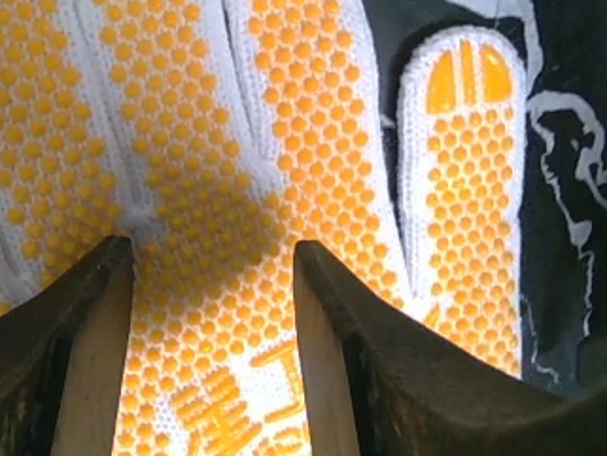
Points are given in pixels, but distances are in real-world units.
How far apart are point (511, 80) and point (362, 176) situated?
0.043 meters

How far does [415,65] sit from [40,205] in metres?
0.085

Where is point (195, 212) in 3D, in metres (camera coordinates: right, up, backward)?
(-0.022, 0.003, -0.150)

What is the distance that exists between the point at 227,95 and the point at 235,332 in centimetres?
5.1

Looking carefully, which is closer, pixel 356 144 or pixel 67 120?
pixel 67 120

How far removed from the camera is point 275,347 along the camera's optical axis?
16.7 cm

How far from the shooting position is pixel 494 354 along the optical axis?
7.62 inches

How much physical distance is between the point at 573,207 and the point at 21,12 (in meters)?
0.144

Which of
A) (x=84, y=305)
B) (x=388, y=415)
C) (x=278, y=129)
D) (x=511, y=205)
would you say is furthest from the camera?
(x=511, y=205)

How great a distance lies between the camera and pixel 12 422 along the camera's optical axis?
6.6 centimetres

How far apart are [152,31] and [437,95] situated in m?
0.066

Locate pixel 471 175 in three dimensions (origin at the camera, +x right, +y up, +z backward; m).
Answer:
(0.038, 0.013, -0.177)

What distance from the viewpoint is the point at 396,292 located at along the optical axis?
6.94 inches

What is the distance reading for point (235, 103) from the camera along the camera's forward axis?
14.6 cm

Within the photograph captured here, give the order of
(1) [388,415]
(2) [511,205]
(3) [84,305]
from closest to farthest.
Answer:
(1) [388,415], (3) [84,305], (2) [511,205]

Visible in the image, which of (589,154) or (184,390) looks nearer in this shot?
(184,390)

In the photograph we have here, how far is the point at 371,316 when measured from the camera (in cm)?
10.3

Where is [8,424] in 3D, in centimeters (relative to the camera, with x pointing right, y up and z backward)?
(-2.6, -1.7, -6.5)

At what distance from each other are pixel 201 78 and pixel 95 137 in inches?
0.92

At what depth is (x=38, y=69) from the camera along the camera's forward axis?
0.130 metres

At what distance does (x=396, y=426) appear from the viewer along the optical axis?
0.070m

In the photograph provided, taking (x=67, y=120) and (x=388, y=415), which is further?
(x=67, y=120)

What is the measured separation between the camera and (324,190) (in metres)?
0.160
